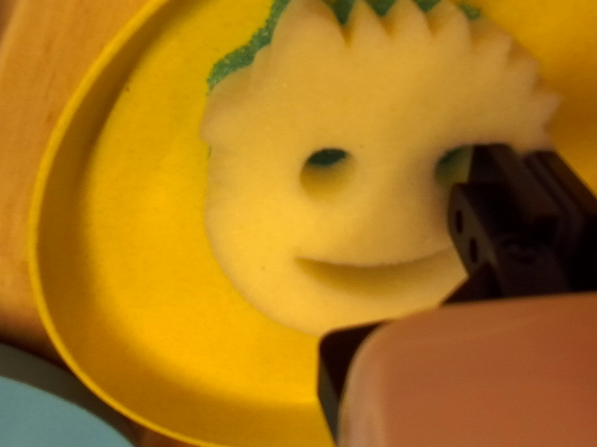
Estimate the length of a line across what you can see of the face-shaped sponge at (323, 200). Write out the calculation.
Physical span ~ 9.8 cm
Opposite edges: (254, 307), (453, 3)
Span in pixels = sqrt((453 - 254)**2 + (307 - 3)**2) = 363 px
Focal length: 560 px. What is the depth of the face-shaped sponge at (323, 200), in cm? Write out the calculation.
Depth = focal length * physical span / span in pixels = 560 * 9.8 / 363 = 15.1 cm
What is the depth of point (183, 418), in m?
0.232
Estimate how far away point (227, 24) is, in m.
0.158
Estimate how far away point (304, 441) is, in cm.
26.0
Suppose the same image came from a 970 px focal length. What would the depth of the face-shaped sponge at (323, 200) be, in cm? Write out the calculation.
Depth = focal length * physical span / span in pixels = 970 * 9.8 / 363 = 26.2 cm
